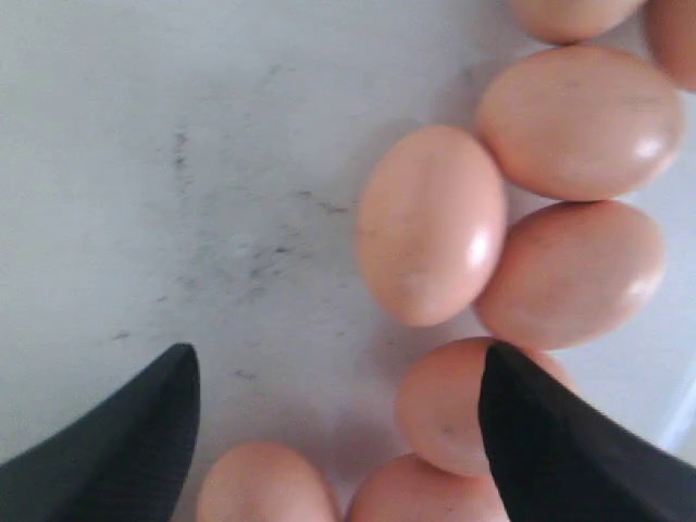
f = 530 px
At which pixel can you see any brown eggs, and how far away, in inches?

x=432, y=224, 5 in

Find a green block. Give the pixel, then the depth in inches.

The camera can't see the green block from here.

